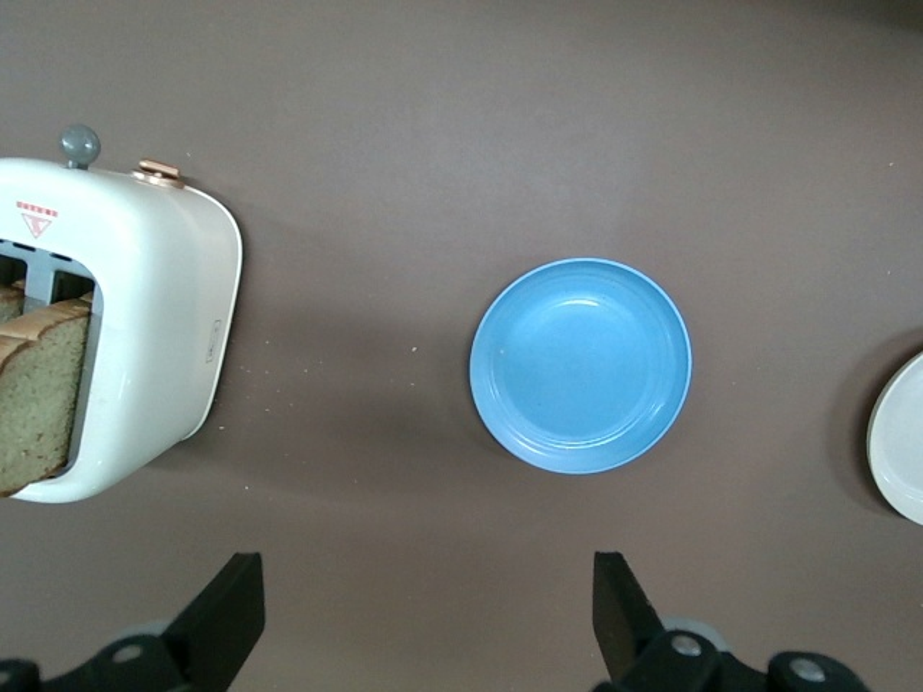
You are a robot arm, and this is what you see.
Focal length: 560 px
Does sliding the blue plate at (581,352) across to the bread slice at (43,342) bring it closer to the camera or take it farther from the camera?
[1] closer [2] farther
[1]
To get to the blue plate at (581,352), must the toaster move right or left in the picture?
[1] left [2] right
[2]
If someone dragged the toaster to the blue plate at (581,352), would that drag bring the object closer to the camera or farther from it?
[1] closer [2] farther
[2]
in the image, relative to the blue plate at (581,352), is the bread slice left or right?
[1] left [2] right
[1]
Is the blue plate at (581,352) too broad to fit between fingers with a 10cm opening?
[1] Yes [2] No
[1]
